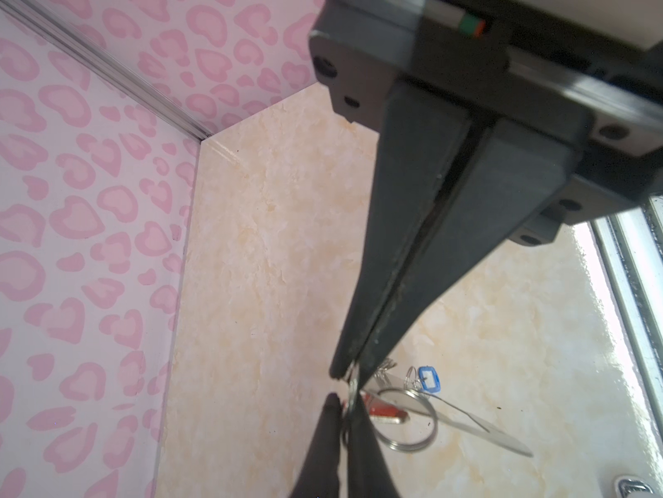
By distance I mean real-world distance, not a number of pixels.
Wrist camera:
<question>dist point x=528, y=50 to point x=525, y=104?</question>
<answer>roughly 1.5 centimeters</answer>
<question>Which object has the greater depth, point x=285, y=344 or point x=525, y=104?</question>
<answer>point x=285, y=344</answer>
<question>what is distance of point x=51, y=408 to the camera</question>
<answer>roughly 44.7 centimeters</answer>
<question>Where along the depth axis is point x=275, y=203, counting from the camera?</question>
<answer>roughly 54.6 centimeters</answer>
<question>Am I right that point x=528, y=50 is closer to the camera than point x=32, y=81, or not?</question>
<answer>yes</answer>
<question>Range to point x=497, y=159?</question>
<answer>roughly 6.1 centimeters</answer>
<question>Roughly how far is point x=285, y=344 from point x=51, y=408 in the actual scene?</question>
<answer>roughly 37.0 centimeters</answer>
